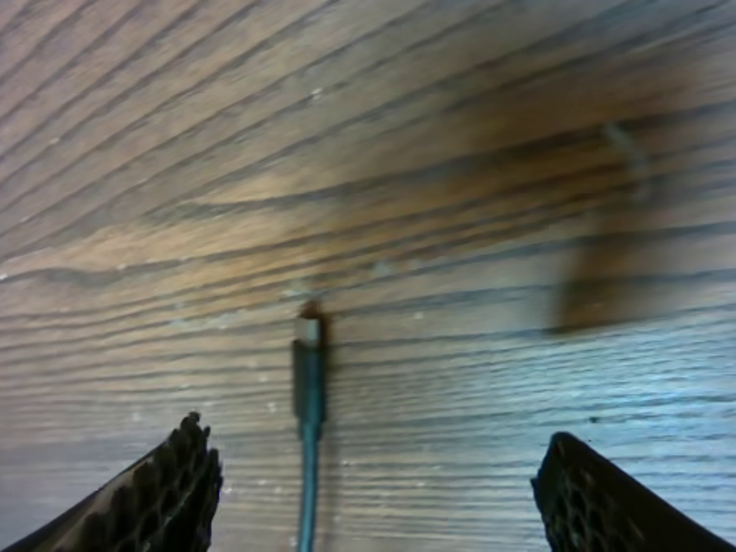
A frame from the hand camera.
Locate a charger and estimate the distance from the camera (meters). -> [310, 381], 0.138 m
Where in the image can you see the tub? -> I can't tell, because I don't see any tub.
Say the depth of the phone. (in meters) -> I can't spot any phone.
